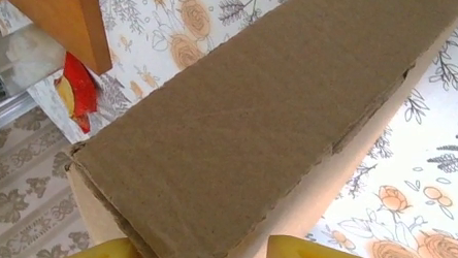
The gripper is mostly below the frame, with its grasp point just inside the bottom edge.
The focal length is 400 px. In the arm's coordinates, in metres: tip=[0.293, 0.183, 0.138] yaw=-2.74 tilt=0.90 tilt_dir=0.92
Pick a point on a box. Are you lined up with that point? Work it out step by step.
Box: at (259, 125)
Where the gripper would land if lowered vertically: (205, 256)
Offset right in the picture ≈ -0.008 m (measured parallel to the ground, though from here the point appears right of the landing spot)
Offset up in the picture ≈ 0.019 m
Picture right, in the arm's axes = (cos(yaw), sin(yaw)) = (cos(-2.74), sin(-2.74)) = (-0.920, -0.391)
Picture up, in the arm's axes = (-sin(yaw), cos(yaw)) = (0.391, -0.920)
Move = offset right · picture right + offset up · picture up = -0.008 · (-0.920, -0.391) + 0.019 · (0.391, -0.920) = (0.015, -0.014) m
Target = tip + move = (0.293, 0.183) + (0.015, -0.014) = (0.308, 0.169) m
Length of the move = √(0.015² + (-0.014)²) = 0.021 m
Lined up (within 0.02 m)? 0.021 ≥ 0.02, so no
